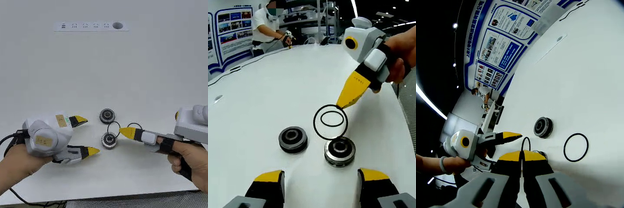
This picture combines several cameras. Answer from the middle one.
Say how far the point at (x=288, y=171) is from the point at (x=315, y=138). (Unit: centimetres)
Looks like 6.9 cm.
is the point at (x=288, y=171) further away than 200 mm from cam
No
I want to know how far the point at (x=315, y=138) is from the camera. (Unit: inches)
The camera is 7.3 in from the point at (x=315, y=138).
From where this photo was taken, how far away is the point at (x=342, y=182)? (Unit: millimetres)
Approximately 119 mm.
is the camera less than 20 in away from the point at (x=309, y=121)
Yes
